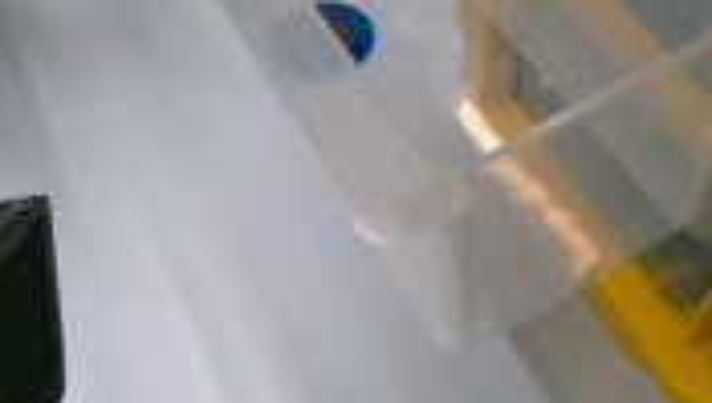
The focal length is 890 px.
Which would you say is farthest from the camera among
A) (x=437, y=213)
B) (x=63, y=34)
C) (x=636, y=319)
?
(x=63, y=34)

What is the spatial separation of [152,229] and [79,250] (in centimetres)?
3.0

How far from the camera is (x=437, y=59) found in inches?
16.32

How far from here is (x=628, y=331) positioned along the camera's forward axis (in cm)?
31.5

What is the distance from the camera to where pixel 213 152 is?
387 millimetres

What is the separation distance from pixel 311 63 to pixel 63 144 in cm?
27.0

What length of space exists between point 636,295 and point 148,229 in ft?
0.635

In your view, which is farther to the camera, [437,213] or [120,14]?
[120,14]

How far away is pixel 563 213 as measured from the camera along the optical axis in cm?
17.1

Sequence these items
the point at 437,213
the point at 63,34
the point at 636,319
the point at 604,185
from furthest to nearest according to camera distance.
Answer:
the point at 63,34 > the point at 636,319 > the point at 604,185 > the point at 437,213

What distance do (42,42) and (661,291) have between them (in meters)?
0.303

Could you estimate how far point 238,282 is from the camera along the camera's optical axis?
1.154ft

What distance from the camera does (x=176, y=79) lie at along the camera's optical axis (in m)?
0.411

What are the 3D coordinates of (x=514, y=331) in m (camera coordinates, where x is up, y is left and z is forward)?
(-0.049, -0.060, 0.334)

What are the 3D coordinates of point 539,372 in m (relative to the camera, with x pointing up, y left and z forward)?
(-0.062, -0.068, 0.325)

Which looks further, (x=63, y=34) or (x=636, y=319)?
(x=63, y=34)

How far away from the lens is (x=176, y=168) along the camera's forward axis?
0.383 m

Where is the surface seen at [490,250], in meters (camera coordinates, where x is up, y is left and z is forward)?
(-0.009, -0.025, 0.166)

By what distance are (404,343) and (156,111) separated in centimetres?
15.7

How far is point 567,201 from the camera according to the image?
16.8 cm

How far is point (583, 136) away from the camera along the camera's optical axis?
0.494ft

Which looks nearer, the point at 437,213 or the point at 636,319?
the point at 437,213

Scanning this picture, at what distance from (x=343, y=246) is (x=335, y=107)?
8.43 inches
